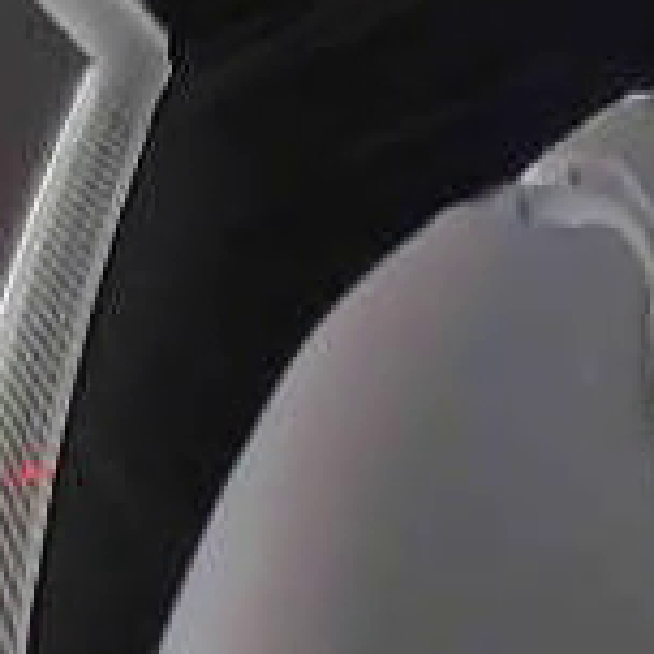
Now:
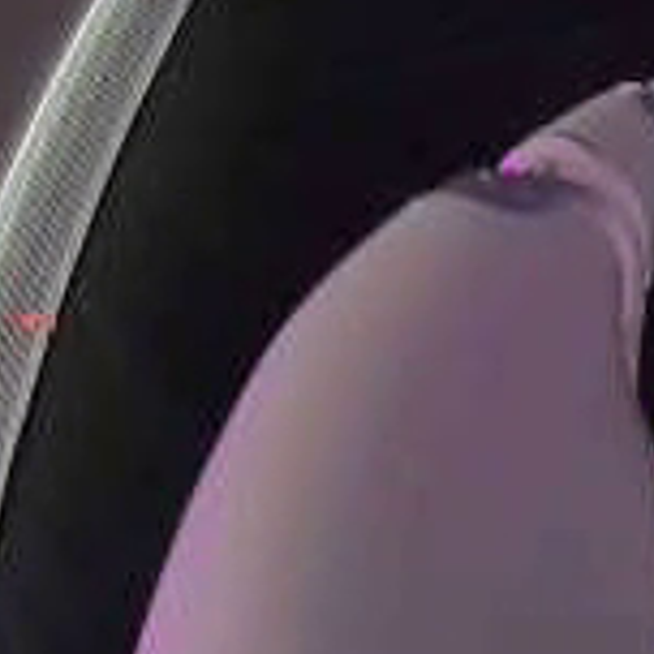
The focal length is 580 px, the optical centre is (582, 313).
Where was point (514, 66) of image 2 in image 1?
[464, 124]
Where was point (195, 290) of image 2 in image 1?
[186, 410]
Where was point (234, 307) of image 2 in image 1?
[225, 418]
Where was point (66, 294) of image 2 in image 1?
[65, 434]
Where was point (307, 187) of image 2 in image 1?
[281, 286]
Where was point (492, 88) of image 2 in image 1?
[446, 149]
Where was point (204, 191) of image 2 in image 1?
[183, 312]
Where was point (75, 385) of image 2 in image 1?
[81, 528]
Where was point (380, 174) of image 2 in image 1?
[349, 257]
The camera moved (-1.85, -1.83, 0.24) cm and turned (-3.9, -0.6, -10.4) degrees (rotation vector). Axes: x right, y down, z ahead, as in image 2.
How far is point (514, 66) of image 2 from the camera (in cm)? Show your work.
Same point in image 1: (464, 124)
Lens distortion: too large to triangulate
Depth: about 78.7 cm
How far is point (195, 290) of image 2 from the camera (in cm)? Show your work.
Same point in image 1: (186, 410)
Lens distortion: too large to triangulate
Depth: about 92.1 cm
